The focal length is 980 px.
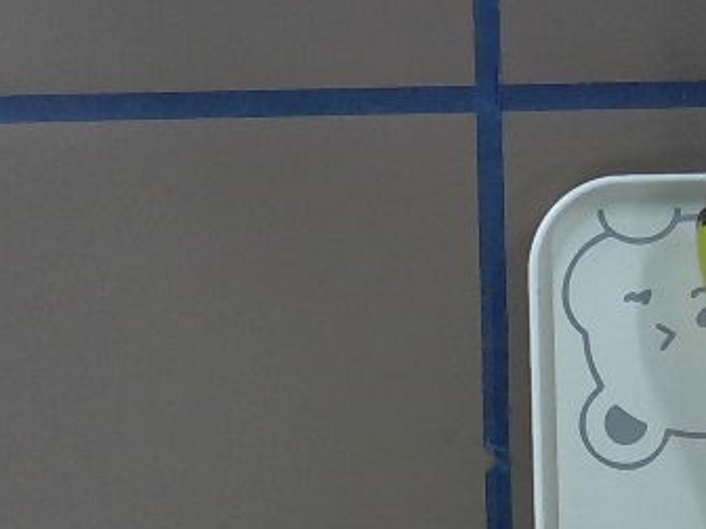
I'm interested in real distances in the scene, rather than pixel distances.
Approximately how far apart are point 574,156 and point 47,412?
0.220 metres

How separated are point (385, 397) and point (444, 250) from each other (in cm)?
6.0

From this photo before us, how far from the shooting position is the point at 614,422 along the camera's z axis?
1.203ft

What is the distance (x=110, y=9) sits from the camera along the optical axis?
0.370m

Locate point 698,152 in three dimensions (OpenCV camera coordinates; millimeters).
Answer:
(131, -42, 371)

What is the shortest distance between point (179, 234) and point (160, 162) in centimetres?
2.7

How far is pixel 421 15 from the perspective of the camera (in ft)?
1.217

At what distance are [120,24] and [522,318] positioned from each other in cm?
18.5

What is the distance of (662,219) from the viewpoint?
36.9cm

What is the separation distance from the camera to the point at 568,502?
1.198 ft

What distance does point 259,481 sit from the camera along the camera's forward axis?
36.6cm

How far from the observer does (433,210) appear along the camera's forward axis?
369 mm

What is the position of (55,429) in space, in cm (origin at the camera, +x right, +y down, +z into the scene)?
(-11.1, 6.2, 36.6)

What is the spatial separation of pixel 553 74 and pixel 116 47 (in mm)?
162

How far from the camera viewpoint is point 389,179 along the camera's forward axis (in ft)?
1.212

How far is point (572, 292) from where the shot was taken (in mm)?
367

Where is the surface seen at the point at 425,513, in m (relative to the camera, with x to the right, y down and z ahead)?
(0.028, 0.095, 0.366)

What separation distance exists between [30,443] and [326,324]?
12.0cm
